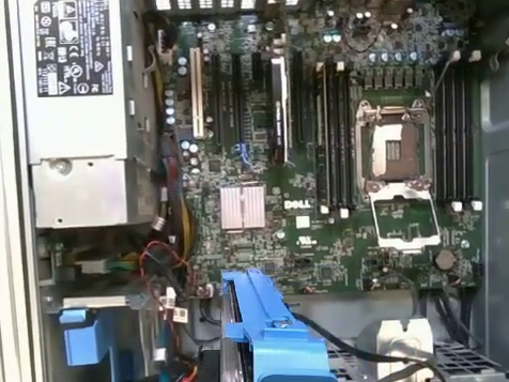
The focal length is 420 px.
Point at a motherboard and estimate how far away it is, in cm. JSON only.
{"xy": [323, 122], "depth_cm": 42.0}
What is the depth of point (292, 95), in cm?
41.9
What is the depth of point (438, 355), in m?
0.416
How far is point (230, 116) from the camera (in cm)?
42.3
